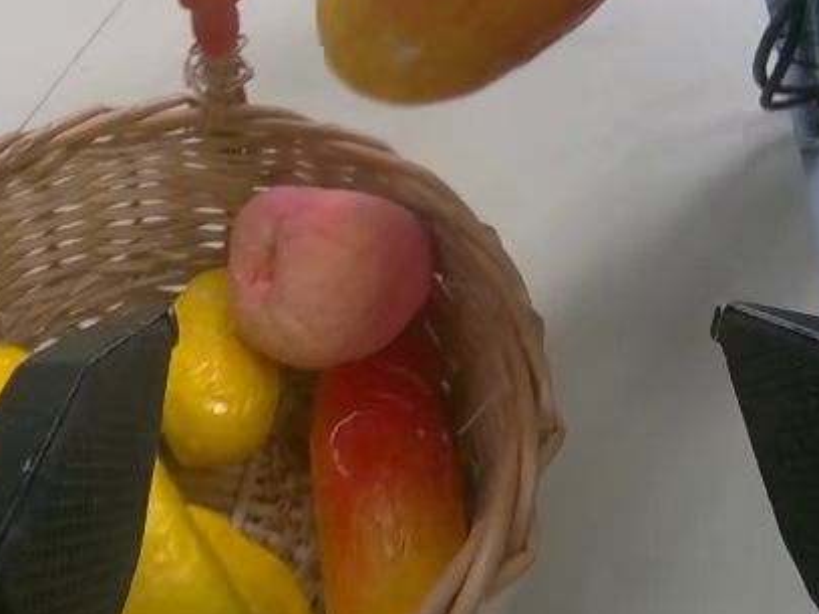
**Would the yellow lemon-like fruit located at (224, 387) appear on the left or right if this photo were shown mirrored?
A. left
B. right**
B. right

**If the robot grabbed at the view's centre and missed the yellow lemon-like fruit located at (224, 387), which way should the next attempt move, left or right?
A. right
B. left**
B. left

